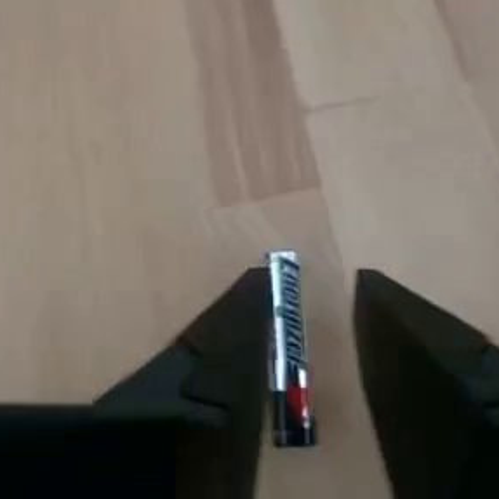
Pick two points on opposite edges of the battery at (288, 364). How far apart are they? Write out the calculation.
Actual span ≈ 4.3 cm
Edge pixels: (280, 250), (295, 446)
Span in the image = √((295 - 280)² + (446 - 250)²) = 197 px
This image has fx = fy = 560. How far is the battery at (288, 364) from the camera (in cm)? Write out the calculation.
Depth = focal length × actual span / span in the image = 560 × 4.3 / 197 = 12.2 cm
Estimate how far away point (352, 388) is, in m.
0.128
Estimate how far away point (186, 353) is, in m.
0.069
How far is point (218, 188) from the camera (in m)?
0.143
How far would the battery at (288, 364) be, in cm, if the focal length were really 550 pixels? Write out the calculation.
Depth = focal length × actual span / span in the image = 550 × 4.3 / 197 = 12.0 cm
